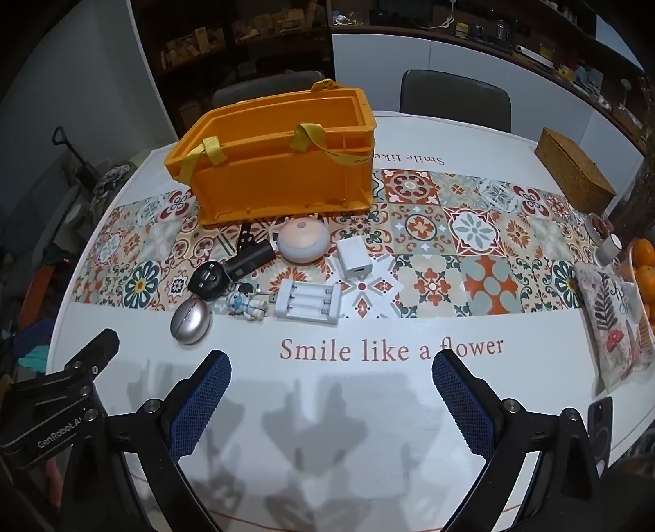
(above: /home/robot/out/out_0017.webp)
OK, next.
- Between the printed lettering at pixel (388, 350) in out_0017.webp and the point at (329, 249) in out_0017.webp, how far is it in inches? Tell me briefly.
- Looks like 6.2 in.
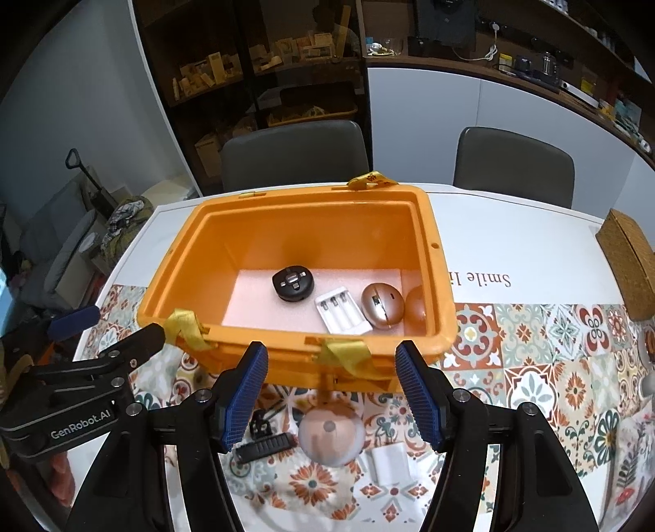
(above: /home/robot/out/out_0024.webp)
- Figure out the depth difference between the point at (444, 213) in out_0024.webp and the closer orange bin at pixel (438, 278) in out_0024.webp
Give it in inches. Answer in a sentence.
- My estimate is 10.1 in.
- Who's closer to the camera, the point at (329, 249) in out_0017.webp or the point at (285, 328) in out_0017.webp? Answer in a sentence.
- The closer one is the point at (285, 328) in out_0017.webp.
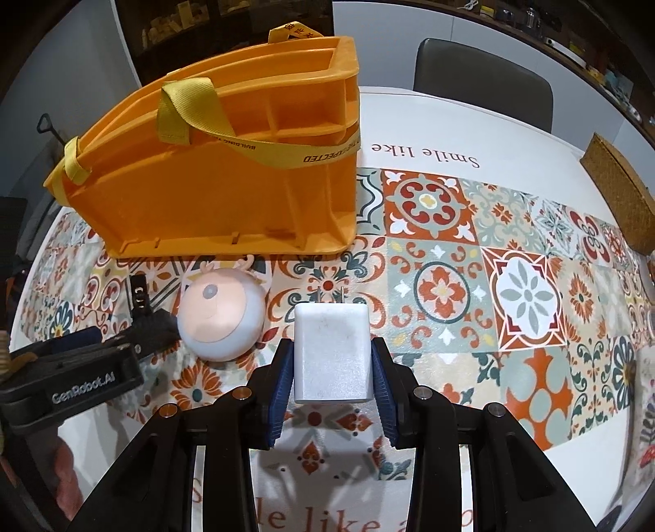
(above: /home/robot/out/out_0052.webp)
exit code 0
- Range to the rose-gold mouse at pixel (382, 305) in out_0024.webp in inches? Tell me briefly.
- Roughly 11.7 in from the viewpoint.
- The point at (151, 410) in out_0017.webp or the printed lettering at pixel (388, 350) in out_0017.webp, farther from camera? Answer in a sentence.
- I'd go with the printed lettering at pixel (388, 350) in out_0017.webp.
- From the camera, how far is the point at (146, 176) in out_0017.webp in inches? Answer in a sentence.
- The camera is 21.5 in from the point at (146, 176) in out_0017.webp.
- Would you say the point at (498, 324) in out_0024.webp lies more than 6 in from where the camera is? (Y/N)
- Y
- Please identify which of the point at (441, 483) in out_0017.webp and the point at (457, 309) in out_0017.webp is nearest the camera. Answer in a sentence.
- I'd say the point at (441, 483) in out_0017.webp.
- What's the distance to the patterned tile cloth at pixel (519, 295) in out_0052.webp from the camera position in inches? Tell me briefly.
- 7.2 in from the camera.
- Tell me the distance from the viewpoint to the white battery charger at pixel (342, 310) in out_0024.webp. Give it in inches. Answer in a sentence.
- It's roughly 12.7 in from the lens.
